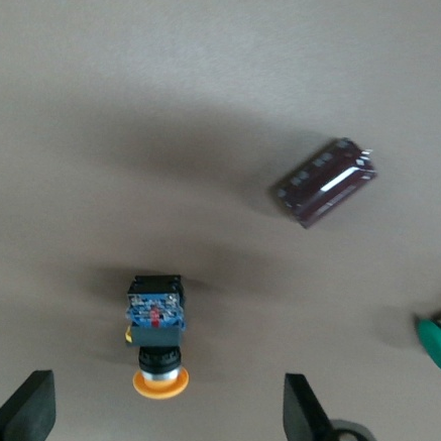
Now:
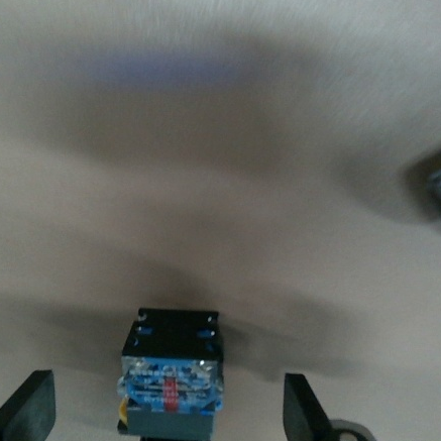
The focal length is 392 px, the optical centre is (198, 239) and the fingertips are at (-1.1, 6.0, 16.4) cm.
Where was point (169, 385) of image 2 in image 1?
[153, 310]
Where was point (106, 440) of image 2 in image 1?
[117, 370]
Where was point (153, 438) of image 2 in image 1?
[146, 347]
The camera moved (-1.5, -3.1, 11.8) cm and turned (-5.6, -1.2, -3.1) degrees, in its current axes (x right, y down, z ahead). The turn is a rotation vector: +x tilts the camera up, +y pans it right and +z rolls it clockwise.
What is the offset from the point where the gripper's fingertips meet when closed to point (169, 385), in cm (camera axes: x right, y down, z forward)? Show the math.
In image 1: (153, 310)
Lens distortion: small
With the camera's turn undone = (153, 310) rotated by (5.6, 1.2, 3.1) degrees = (159, 269)
Shift in y = 269 - 385 = -116 px
Pixels from centre = 269 - 239 = 30 px
Depth = (focal length · move down - pixels from centre · move ahead) / shift = (392 · (-3.1) - 30 · 11.8) / (-116) = (-1215.2 - 354) / (-116) = -1569.2 / (-116) = 13.5 cm
Right of the camera = (x - centre x) · depth / focal length = (169 - 198) · 13.5 / 392 = -1.0 cm
Down from the camera = (y - centre y) · depth / focal length = (385 - 239) · 13.5 / 392 = 5.0 cm
From the fingertips = (right, down, depth) - fingertips = (-1.0, 5.0, 13.5) - (-1.1, 6.0, 16.4) = (0.1, -1.0, -2.9) cm
Between the fingers? maybe
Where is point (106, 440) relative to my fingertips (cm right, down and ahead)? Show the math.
In image 1: (117, 370)
Lens distortion: small
With the camera's turn undone = (117, 370) rotated by (5.6, 1.2, 3.1) degrees = (122, 324)
Shift in y = 324 - 440 = -116 px
Pixels from centre = 324 - 239 = 85 px
Depth = (focal length · move down - pixels from centre · move ahead) / shift = (392 · (-3.1) - 85 · 11.8) / (-116) = (-1215.2 - 1003) / (-116) = -2218.2 / (-116) = 19.1 cm
Right of the camera = (x - centre x) · depth / focal length = (106 - 198) · 19.1 / 392 = -4.5 cm
Down from the camera = (y - centre y) · depth / focal length = (440 - 239) · 19.1 / 392 = 9.8 cm
From the fingertips = (right, down, depth) - fingertips = (-4.5, 9.8, 19.1) - (-1.1, 6.0, 16.4) = (-3.4, 3.8, 2.7) cm
Between the fingers? no
